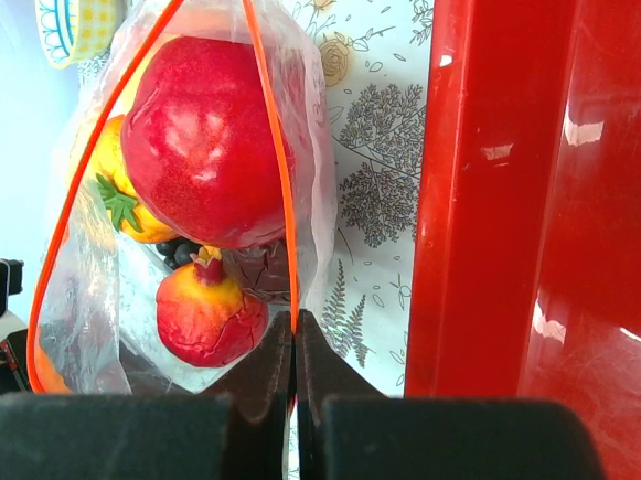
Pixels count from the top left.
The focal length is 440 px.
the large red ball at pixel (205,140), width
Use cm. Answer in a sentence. The real-world width of the large red ball at pixel (205,140) is close to 5.4 cm.
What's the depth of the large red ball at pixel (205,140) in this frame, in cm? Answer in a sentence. The estimated depth of the large red ball at pixel (205,140) from the camera is 14.5 cm.
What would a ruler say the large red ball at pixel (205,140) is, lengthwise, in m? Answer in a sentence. The longest visible dimension of the large red ball at pixel (205,140) is 0.077 m.
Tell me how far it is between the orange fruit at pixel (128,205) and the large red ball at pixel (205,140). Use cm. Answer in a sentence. The straight-line distance between the orange fruit at pixel (128,205) and the large red ball at pixel (205,140) is 12.8 cm.
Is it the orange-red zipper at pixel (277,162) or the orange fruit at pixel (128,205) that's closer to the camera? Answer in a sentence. Looking at the orange-red zipper at pixel (277,162) and the orange fruit at pixel (128,205), what sits nearer the lens is the orange-red zipper.
